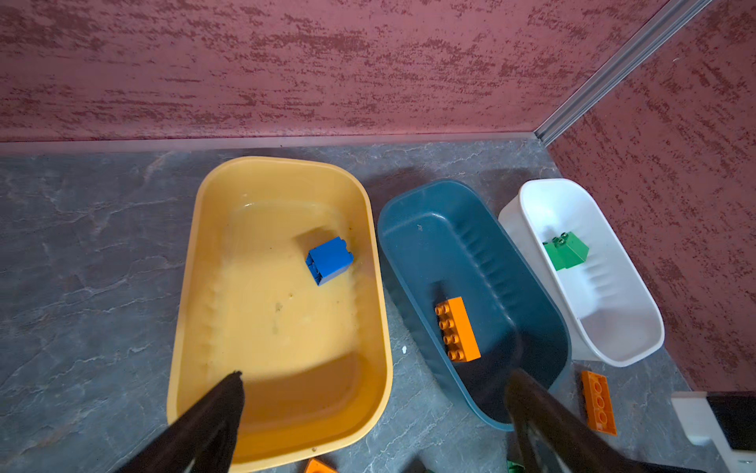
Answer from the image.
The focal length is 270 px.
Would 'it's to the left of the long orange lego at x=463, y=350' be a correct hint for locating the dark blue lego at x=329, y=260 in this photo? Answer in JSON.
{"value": "yes"}

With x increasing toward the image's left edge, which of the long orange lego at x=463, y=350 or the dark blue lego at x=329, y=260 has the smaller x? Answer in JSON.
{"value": "the long orange lego"}

